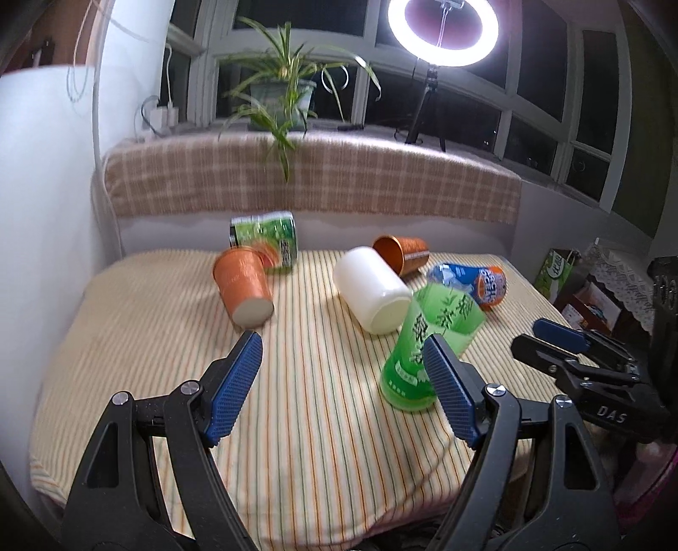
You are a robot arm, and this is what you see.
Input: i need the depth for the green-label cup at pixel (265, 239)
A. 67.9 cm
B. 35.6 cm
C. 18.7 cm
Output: B.
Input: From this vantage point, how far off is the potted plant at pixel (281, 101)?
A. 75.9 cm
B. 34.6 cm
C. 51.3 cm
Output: B.
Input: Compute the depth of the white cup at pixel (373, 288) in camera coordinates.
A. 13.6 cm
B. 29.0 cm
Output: B.
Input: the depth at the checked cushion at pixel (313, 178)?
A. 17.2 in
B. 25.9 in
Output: A.
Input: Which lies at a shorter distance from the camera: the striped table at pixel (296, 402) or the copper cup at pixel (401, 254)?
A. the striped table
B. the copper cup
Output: A.
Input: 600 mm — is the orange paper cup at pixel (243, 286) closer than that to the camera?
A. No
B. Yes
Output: B.
